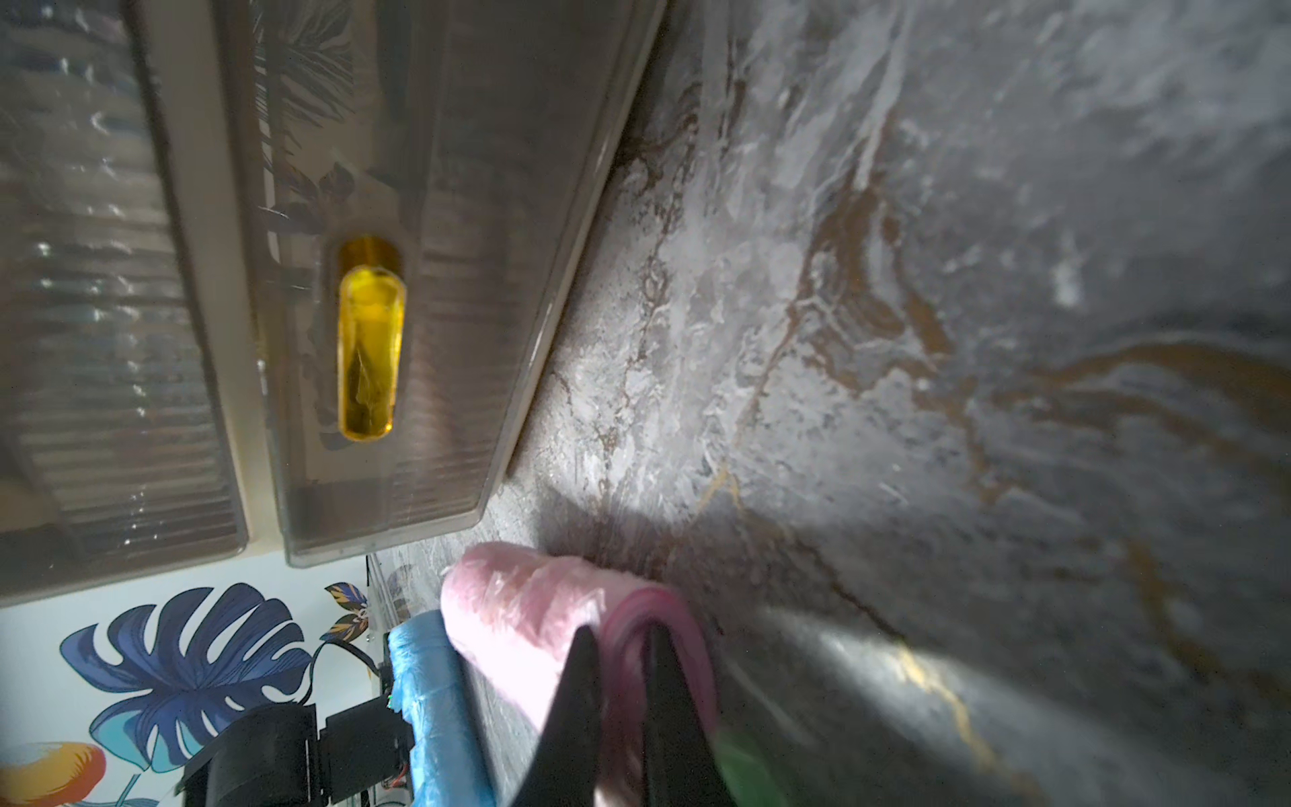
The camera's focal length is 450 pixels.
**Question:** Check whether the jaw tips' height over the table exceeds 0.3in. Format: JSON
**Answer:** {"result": true}

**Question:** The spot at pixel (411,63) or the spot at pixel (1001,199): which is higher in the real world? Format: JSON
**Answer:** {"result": "spot at pixel (411,63)"}

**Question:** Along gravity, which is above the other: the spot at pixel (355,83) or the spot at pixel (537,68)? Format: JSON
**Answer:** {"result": "spot at pixel (355,83)"}

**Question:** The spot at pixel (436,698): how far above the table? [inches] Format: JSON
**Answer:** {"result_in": 0.7}

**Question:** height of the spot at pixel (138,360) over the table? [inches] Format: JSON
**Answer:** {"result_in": 3.9}

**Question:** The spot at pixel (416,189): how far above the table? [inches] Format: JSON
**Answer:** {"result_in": 1.9}

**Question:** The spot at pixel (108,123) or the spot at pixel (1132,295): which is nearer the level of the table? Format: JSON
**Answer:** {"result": "spot at pixel (1132,295)"}

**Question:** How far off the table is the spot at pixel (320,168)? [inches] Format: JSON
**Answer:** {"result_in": 2.6}

